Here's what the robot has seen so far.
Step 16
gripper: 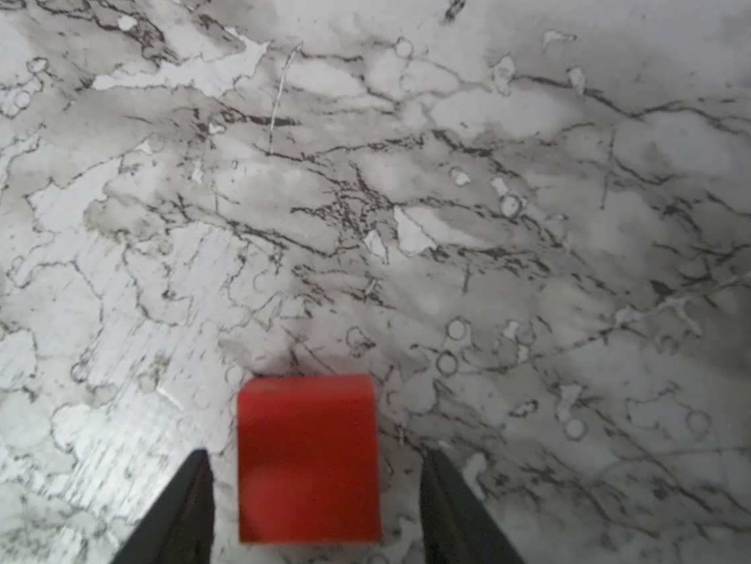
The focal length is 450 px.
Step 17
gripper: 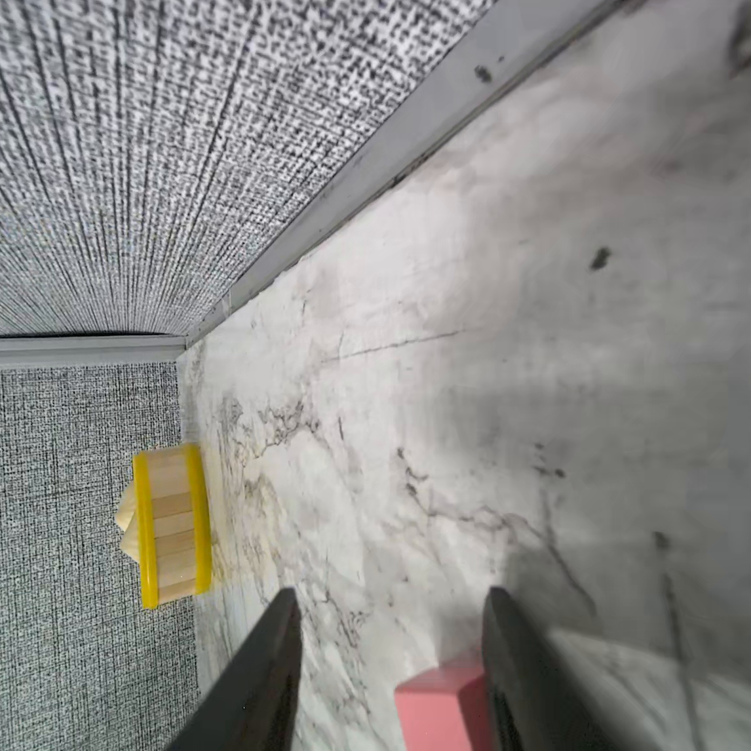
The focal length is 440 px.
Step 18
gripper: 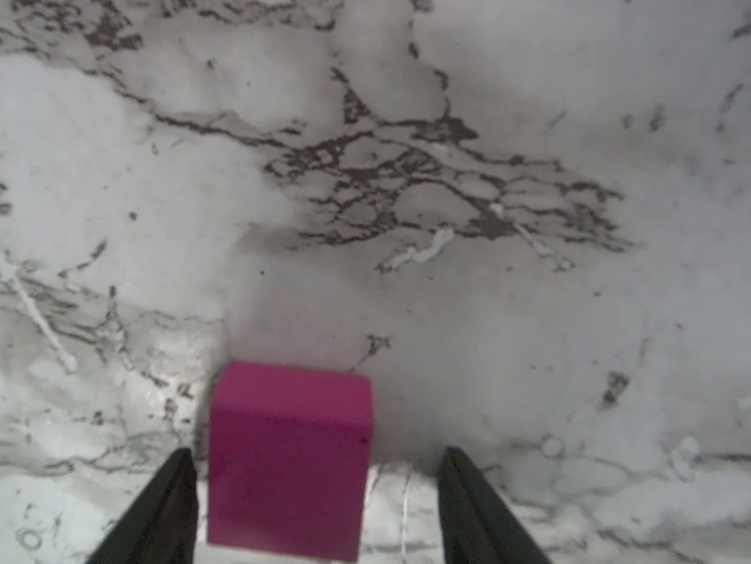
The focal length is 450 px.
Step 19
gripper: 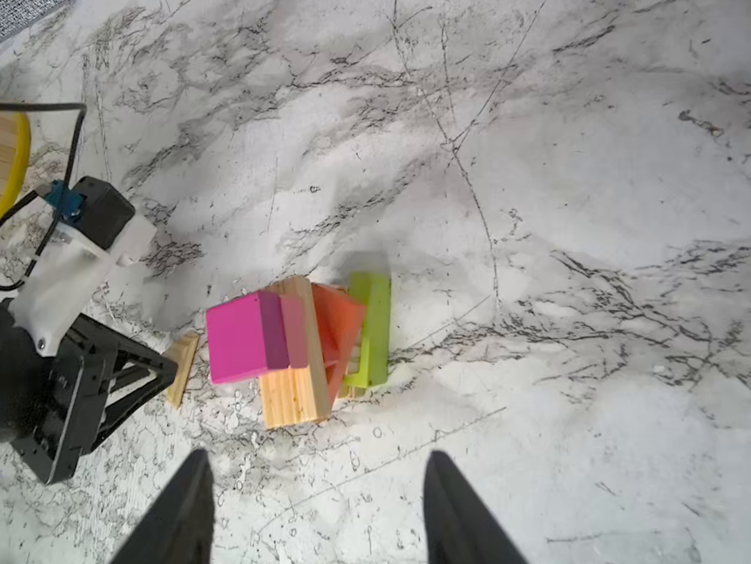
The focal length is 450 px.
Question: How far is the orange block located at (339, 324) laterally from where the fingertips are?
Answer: For the fingers to line up with the orange block located at (339, 324), the hand should shift 12 millimeters right.

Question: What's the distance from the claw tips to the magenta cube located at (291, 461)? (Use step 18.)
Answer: The separation between the fingertips and the magenta cube located at (291, 461) measures 14 millimeters.

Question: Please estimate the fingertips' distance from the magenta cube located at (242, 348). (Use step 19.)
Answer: Distance from the claw tips to the magenta cube located at (242, 348) is estimated at 92 millimeters.

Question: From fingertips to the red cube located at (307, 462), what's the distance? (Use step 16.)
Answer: The gap between the jaw tips and the red cube located at (307, 462) is about 6 millimeters.

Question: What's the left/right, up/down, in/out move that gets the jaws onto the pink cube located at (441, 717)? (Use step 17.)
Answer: The fingertips will meet the pink cube located at (441, 717) after a gripper-frame move of 11 millimeters right, 17 millimeters down and 10 millimeters back.

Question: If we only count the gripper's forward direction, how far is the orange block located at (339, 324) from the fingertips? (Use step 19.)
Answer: Moving straight along its axis, the tool tip reaches the level of the orange block located at (339, 324) after 118 millimeters.

